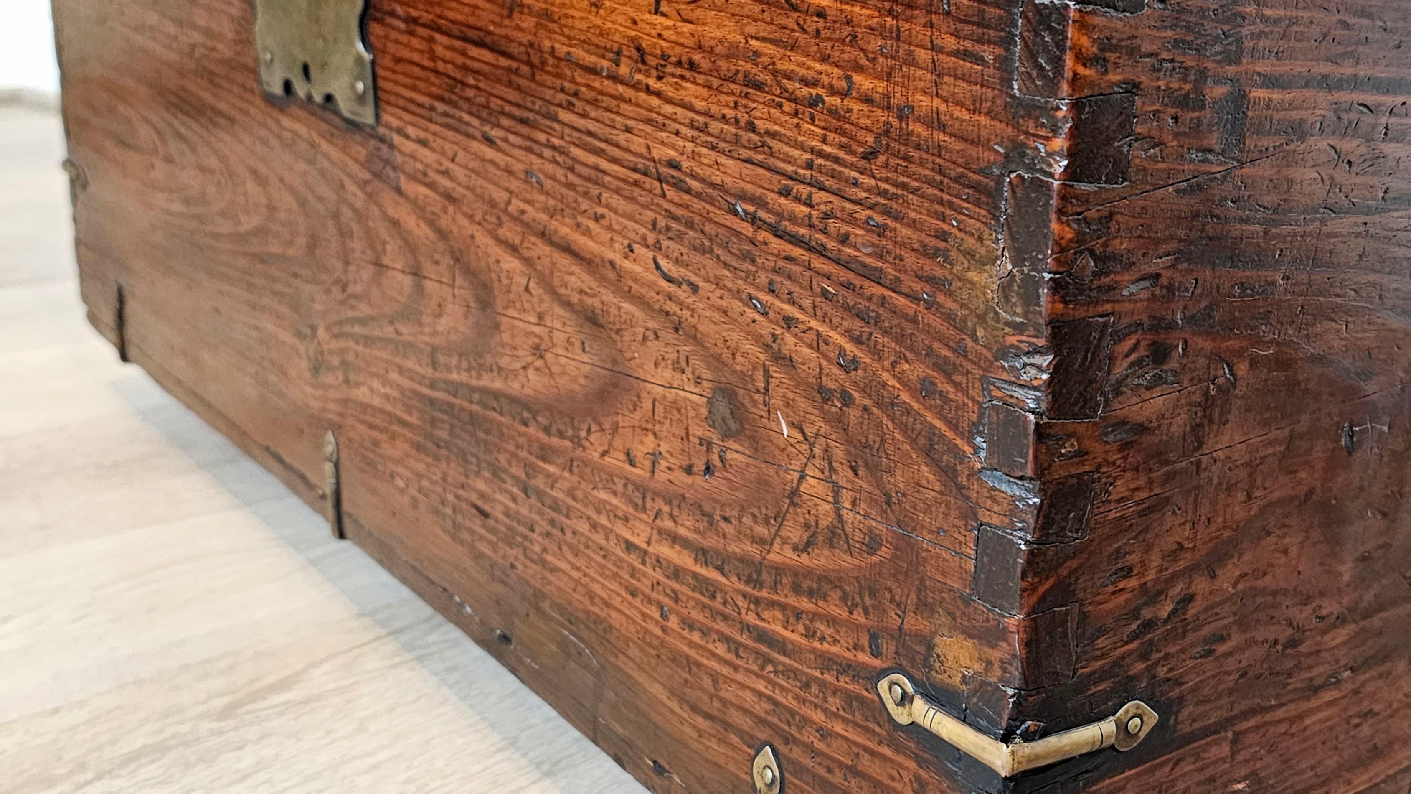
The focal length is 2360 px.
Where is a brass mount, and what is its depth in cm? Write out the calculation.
Location: (1015, 753)
Edge pixels: (891, 715), (1142, 740)
Size in the image = sqrt((1142 - 891)**2 + (740 - 715)**2) = 252 px
Actual size ~ 6.5 cm
Distance from the camera = focal length * actual size / size in the image = 2360 * 6.5 / 252 = 60.9 cm
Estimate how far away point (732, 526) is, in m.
0.680
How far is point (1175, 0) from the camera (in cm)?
55.1
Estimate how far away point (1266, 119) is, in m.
0.580
